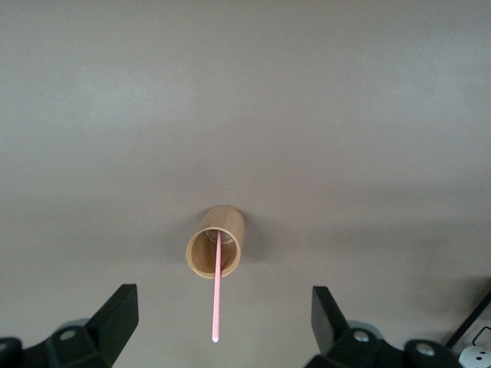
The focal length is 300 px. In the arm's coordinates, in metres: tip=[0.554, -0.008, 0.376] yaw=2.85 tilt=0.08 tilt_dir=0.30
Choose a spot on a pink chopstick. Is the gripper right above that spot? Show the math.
Pink chopstick: at (215, 333)
Where the gripper would land: (252, 185)
Error right in the image ≈ -0.042 m
Error up in the image ≈ -0.162 m
Image right, in the arm's axes = (cos(yaw), sin(yaw)) = (cos(2.85), sin(2.85)) = (-0.958, 0.287)
Image up, in the arm's axes = (-sin(yaw), cos(yaw)) = (-0.287, -0.958)
Move = error right × image right + error up × image up = -0.042 × (-0.958, 0.287) + (-0.162) × (-0.287, -0.958) = (0.087, 0.143) m
Target = tip + move = (0.554, -0.008) + (0.087, 0.143) = (0.641, 0.135) m
Length of the move = √(0.087² + 0.143²) = 0.167 m
Lined up (within 0.02 m)? 0.167 ≥ 0.02, so no
